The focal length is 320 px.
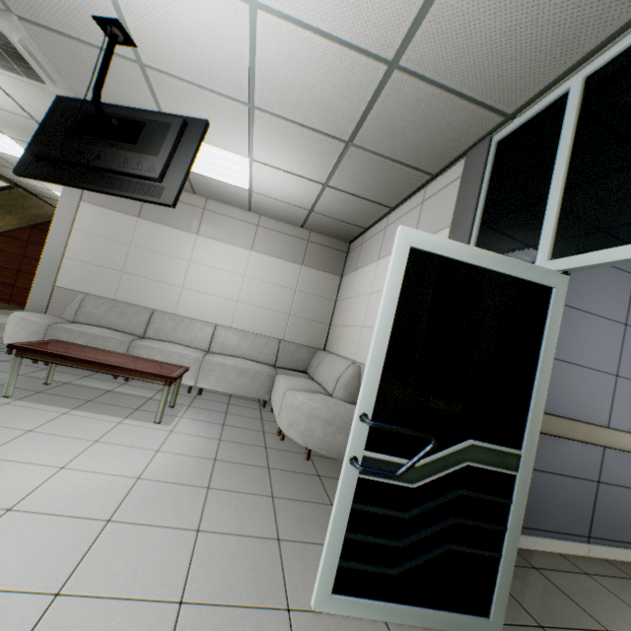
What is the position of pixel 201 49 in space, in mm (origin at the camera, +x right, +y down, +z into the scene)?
(-901, -2102, 2496)

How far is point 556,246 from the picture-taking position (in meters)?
1.84

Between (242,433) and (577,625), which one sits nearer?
(577,625)

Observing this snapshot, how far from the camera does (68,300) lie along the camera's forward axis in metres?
5.30

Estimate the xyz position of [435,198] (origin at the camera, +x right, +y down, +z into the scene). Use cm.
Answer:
(128, -125, 337)

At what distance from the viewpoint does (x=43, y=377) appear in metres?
3.99

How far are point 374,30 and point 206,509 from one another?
333cm

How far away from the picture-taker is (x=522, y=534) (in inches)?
105

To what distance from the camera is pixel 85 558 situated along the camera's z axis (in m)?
1.52

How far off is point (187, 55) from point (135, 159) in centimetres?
96

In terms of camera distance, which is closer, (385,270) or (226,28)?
(226,28)

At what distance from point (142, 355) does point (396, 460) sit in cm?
430

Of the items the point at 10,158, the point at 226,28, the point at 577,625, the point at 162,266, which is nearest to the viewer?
the point at 577,625

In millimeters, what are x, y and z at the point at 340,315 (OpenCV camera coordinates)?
(459, -9, 5762)

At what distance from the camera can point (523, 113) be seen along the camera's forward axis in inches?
93.0

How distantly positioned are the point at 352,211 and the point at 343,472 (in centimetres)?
402

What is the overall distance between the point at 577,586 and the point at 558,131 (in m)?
3.19

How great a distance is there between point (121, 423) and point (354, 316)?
3.31m

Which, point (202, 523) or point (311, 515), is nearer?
point (202, 523)

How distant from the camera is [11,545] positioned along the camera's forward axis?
150 cm

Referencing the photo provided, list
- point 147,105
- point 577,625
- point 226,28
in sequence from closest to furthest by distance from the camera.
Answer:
point 577,625, point 226,28, point 147,105

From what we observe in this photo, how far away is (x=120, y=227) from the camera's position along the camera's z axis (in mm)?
5484

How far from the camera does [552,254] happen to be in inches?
73.1
